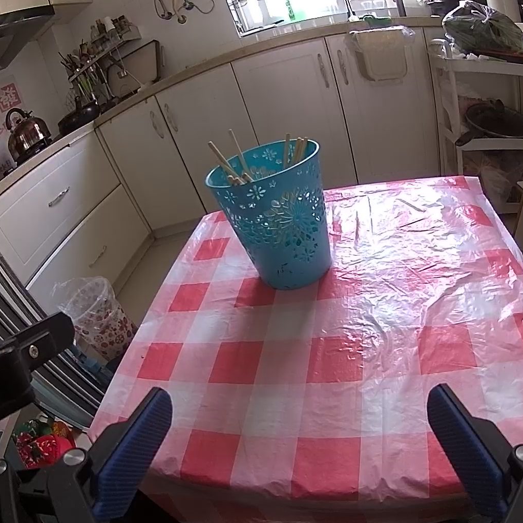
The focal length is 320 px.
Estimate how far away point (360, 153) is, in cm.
118.5
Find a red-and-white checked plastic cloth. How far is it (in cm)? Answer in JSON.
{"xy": [301, 429], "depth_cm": 26.4}
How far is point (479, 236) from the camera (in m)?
0.38
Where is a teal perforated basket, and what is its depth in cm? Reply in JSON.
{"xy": [275, 214], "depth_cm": 31.9}
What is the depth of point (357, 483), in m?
0.21
